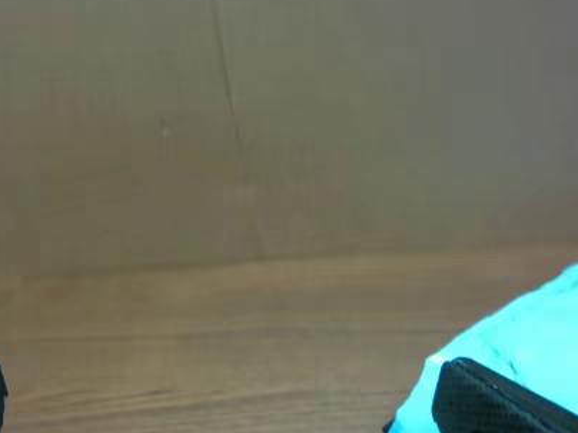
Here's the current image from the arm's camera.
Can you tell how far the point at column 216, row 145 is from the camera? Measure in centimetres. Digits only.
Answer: 63.3
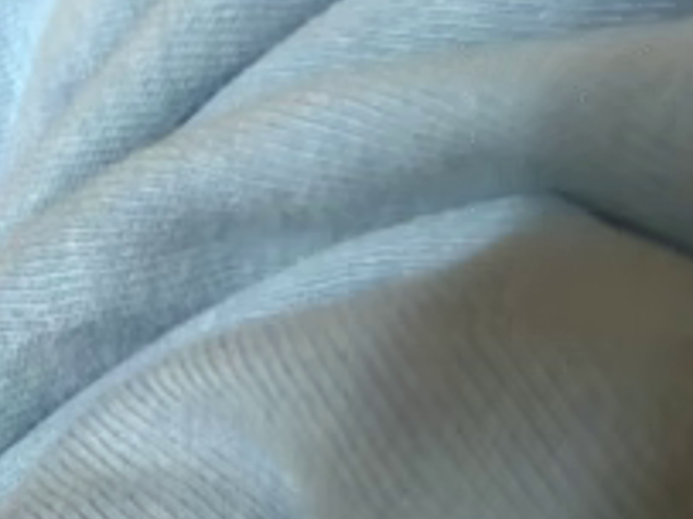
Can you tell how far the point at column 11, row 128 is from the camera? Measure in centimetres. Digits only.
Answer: 11.0
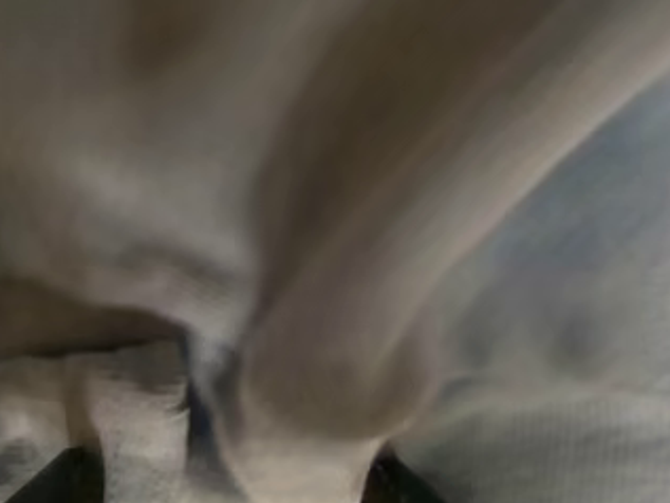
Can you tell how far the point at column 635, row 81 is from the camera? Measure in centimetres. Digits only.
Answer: 7.8
